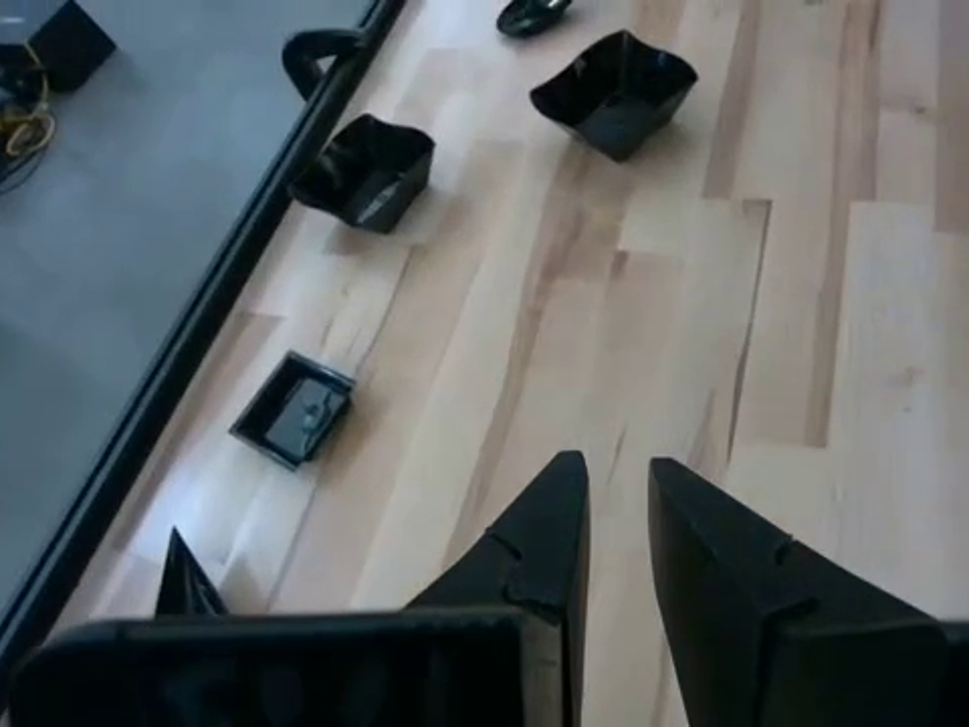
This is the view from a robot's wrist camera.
**Question:** How far is the black square mini plate at (299, 404) from where the picture was taken in cm?
**Answer:** Looks like 40.3 centimeters.

**Question:** How far to the left or right of where the gripper is pointing is the black square mini plate at (299, 404) in cm?
**Answer:** Best guess: 17.4 centimeters left.

